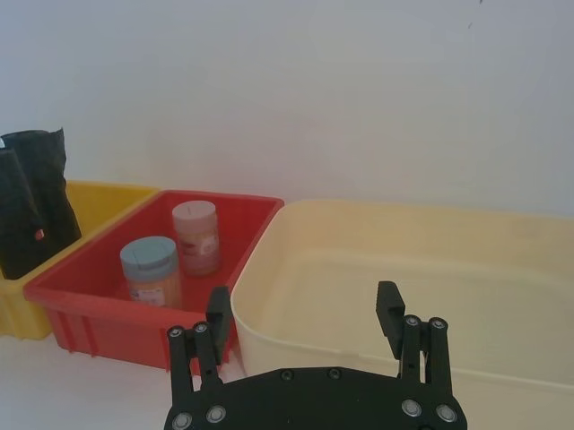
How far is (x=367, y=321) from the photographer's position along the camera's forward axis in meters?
0.360

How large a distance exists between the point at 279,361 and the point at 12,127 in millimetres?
643

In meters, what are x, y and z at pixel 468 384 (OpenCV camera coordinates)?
(0.104, 0.098, 0.201)

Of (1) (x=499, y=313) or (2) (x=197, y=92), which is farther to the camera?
(2) (x=197, y=92)

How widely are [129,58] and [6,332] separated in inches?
15.25

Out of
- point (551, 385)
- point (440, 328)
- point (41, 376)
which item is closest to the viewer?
point (440, 328)

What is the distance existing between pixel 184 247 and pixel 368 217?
0.741ft

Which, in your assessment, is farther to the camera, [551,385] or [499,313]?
[499,313]

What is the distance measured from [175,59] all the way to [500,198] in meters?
0.493

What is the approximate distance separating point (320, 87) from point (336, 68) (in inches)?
1.23

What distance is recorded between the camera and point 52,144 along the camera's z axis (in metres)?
0.407

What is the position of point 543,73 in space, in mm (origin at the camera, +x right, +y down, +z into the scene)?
(304, -167, 416)

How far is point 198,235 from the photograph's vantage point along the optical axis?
39.8 cm

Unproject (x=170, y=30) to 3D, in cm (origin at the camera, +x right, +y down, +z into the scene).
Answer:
(-16.2, -25.5, 48.7)

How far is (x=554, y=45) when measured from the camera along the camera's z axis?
404 mm

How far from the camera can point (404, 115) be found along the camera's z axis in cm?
46.6

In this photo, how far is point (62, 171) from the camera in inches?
16.91

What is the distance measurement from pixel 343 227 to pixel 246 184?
0.181m

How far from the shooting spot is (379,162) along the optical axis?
498 millimetres

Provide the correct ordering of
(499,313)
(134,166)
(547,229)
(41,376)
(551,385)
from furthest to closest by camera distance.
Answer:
1. (134,166)
2. (547,229)
3. (499,313)
4. (41,376)
5. (551,385)

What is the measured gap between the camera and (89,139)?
0.578m

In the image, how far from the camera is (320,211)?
17.81 inches

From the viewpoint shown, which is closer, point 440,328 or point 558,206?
point 440,328
